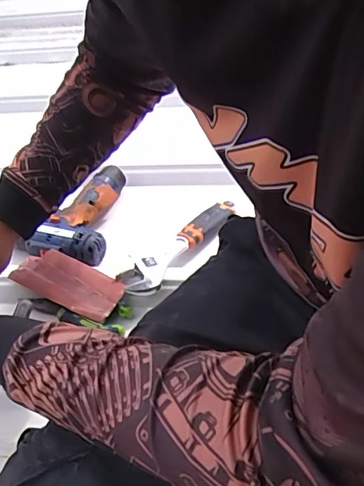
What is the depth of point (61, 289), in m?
0.626
